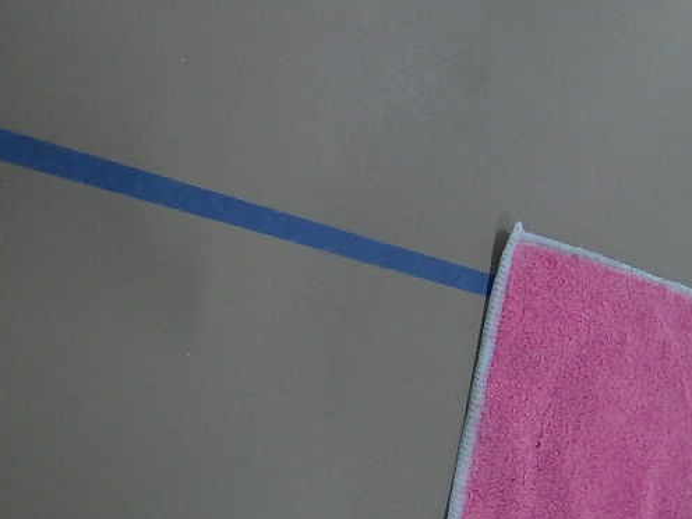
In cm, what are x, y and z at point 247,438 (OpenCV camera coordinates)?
(-3.7, 6.7, 23.8)

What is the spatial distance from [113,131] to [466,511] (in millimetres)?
209

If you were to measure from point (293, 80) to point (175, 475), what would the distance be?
0.15 metres

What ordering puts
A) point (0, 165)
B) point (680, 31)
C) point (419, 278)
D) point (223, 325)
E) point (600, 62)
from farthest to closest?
point (680, 31)
point (600, 62)
point (419, 278)
point (223, 325)
point (0, 165)

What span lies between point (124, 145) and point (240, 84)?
0.05 meters

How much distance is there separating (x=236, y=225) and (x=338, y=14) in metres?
0.10

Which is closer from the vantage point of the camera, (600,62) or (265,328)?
(265,328)

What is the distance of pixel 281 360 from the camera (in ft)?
0.81

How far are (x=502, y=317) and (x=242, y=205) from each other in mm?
128

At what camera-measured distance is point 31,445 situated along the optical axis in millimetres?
205

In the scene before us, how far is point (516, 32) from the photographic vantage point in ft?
0.99

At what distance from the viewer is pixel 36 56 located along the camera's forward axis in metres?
0.21

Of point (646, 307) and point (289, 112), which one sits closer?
point (289, 112)

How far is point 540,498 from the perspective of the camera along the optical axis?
0.29 metres

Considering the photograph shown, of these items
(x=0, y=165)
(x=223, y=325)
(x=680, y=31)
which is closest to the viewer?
(x=0, y=165)

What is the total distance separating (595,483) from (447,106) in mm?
190

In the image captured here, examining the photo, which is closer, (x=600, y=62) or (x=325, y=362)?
(x=325, y=362)

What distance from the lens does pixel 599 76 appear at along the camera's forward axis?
326 mm

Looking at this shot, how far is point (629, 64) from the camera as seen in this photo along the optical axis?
1.102 ft

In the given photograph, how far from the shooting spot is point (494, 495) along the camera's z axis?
0.931 ft

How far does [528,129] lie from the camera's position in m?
0.30

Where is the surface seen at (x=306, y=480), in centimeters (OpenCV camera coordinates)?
(-1.5, 8.6, 24.8)

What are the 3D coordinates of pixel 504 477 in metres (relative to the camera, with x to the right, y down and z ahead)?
(0.070, 0.097, 0.286)
